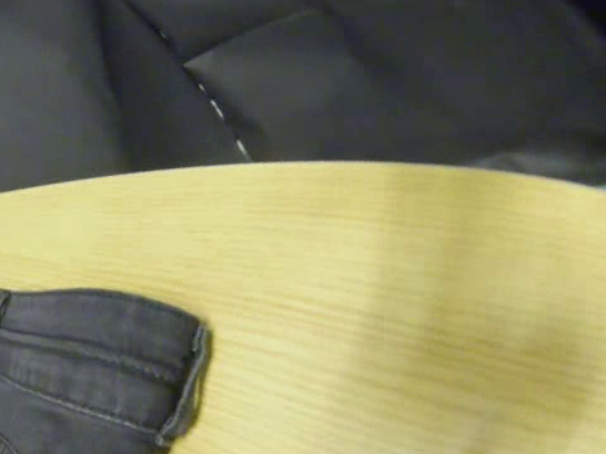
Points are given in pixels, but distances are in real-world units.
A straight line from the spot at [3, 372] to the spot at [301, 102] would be 65.3 cm long.
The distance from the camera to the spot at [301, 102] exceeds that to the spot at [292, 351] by 55.1 cm.
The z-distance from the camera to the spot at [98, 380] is 13.1 cm.
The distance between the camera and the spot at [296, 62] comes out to 63.5 cm.
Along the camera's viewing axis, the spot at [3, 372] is 14.7 cm out.
